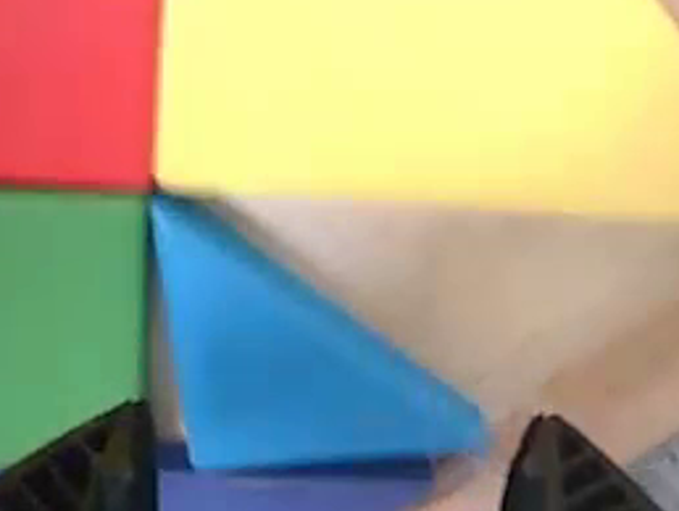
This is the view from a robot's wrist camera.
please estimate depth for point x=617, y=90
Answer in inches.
about 4.7 in

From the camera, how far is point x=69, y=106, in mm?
about 117 mm

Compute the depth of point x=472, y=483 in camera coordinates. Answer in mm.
about 143 mm

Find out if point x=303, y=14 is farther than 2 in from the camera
yes

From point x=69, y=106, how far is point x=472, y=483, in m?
about 0.065 m

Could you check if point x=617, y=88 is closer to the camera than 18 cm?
yes

